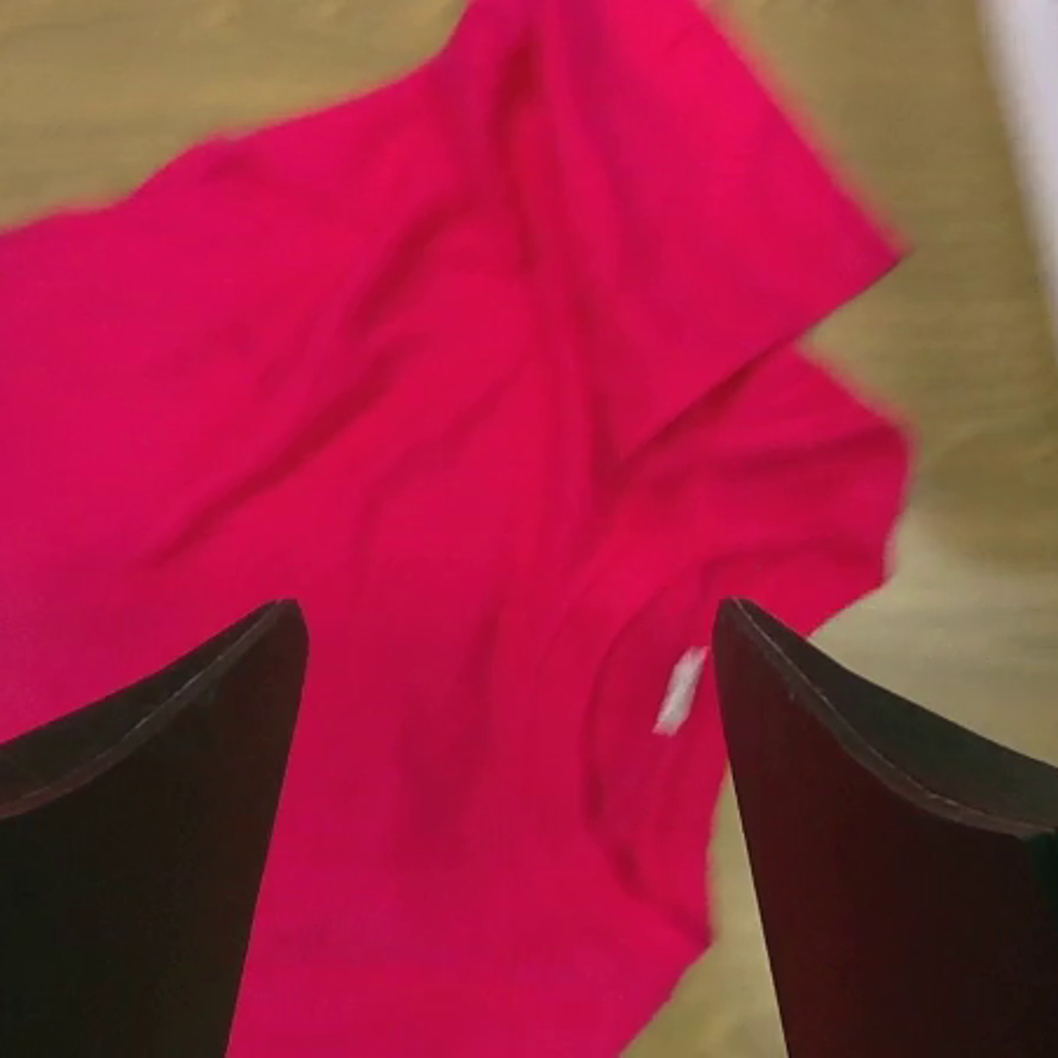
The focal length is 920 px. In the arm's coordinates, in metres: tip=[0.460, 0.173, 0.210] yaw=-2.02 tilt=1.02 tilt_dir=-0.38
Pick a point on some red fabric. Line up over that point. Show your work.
Red fabric: at (429, 361)
Where the gripper would land: (586, 627)
Gap right in the image ≈ -0.058 m
Gap up in the image ≈ 0.101 m
Image right, in the arm's axes = (cos(yaw), sin(yaw)) = (cos(-2.02), sin(-2.02)) = (-0.434, -0.901)
Image up, in the arm's axes = (-sin(yaw), cos(yaw)) = (0.901, -0.434)
Move = gap right × image right + gap up × image up = -0.058 × (-0.434, -0.901) + 0.101 × (0.901, -0.434) = (0.116, 0.008) m
Goal = tip + move = (0.460, 0.173) + (0.116, 0.008) = (0.576, 0.181) m
Length of the move = √(0.116² + 0.008²) = 0.116 m
Lined up before moving (within 0.02 m)? 0.116 ≥ 0.02, so no
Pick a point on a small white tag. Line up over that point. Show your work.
Small white tag: at (689, 670)
Where the gripper would land: (586, 627)
Gap right in the image ≈ 0.036 m
Gap up in the image ≈ -0.016 m
Image right, in the arm's axes = (cos(yaw), sin(yaw)) = (cos(-2.02), sin(-2.02)) = (-0.434, -0.901)
Image up, in the arm's axes = (-sin(yaw), cos(yaw)) = (0.901, -0.434)
Move = gap right × image right + gap up × image up = 0.036 × (-0.434, -0.901) + (-0.016) × (0.901, -0.434) = (-0.030, -0.025) m
Goal = tip + move = (0.460, 0.173) + (-0.030, -0.025) = (0.430, 0.148) m
Length of the move = √((-0.030)² + (-0.025)²) = 0.039 m
Lined up before moving (within 0.02 m)? 0.039 ≥ 0.02, so no
